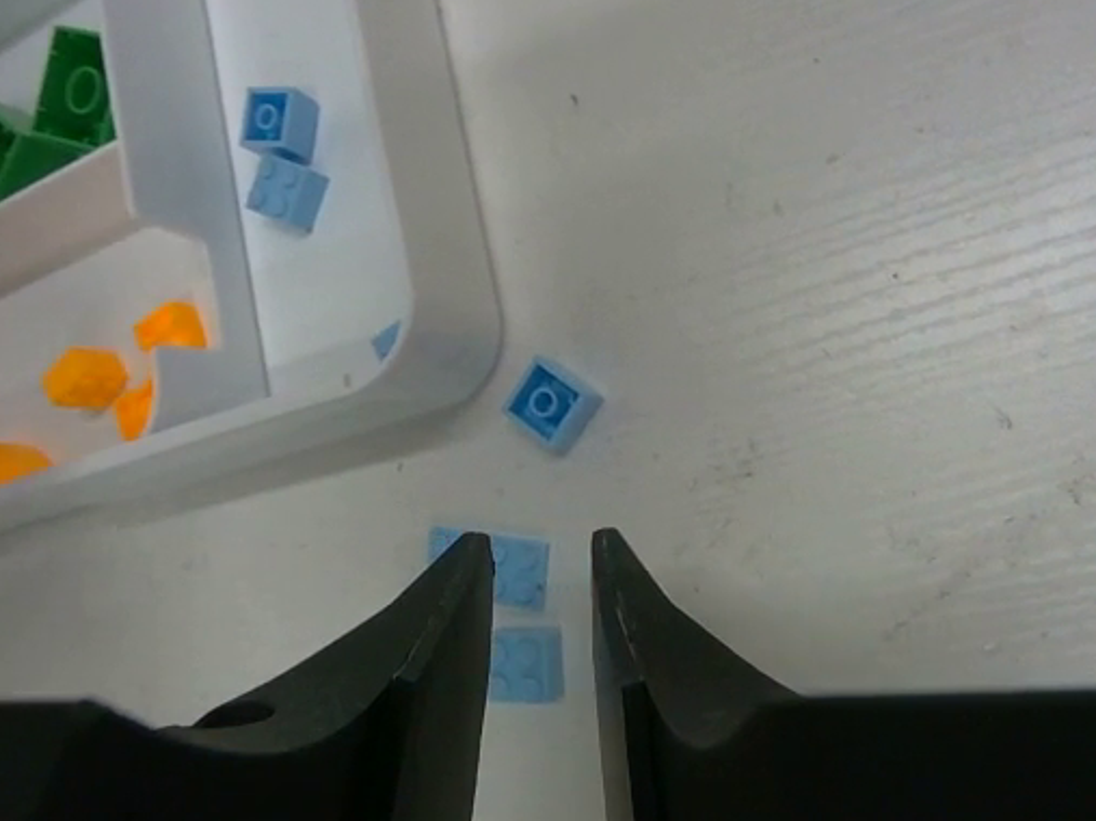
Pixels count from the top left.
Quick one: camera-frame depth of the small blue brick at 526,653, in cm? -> Estimated at 19.5 cm.
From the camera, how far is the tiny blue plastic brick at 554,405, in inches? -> 7.6 in or so.
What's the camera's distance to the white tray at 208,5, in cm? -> The depth is 24.7 cm.
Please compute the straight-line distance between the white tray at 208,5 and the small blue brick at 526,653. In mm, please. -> Approximately 207 mm.
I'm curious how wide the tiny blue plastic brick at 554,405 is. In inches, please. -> I'd estimate 0.7 in.
